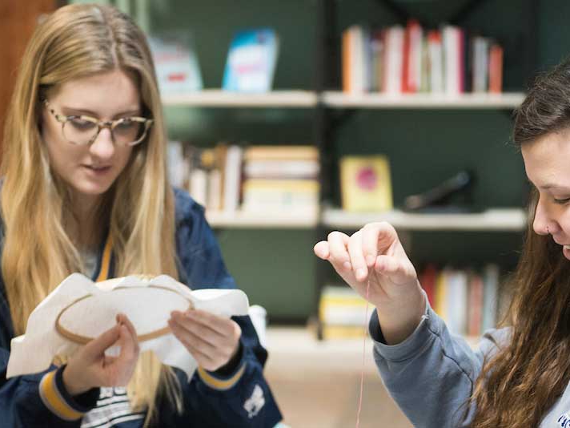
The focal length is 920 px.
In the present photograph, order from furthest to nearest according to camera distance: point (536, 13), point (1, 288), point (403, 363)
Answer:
point (536, 13)
point (1, 288)
point (403, 363)

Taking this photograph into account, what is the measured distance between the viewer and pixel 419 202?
12.8 feet

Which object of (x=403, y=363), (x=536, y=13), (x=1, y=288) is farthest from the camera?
(x=536, y=13)

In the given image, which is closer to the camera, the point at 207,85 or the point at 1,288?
the point at 1,288

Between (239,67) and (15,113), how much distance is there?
2.30m

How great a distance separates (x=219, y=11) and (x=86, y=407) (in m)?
2.90

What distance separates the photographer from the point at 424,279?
394 cm

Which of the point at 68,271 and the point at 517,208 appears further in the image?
the point at 517,208

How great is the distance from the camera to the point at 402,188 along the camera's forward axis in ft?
13.6

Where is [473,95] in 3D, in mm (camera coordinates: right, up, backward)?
(769, 481, -3724)

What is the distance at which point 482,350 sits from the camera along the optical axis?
1408 mm

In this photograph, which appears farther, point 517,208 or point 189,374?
point 517,208

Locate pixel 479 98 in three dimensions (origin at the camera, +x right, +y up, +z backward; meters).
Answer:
(0.79, 0.47, -3.70)

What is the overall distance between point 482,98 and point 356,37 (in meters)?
0.58

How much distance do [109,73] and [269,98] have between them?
2199 millimetres

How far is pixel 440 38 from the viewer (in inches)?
148

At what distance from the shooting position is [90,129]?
164 centimetres

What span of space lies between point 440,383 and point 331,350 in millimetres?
2566

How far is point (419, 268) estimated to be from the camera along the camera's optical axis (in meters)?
4.07

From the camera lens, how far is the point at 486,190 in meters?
4.10

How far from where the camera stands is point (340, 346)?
3878 millimetres

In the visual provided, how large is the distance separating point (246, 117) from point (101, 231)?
2.49m

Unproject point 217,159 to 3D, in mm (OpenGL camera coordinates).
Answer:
(-288, 234, -3924)
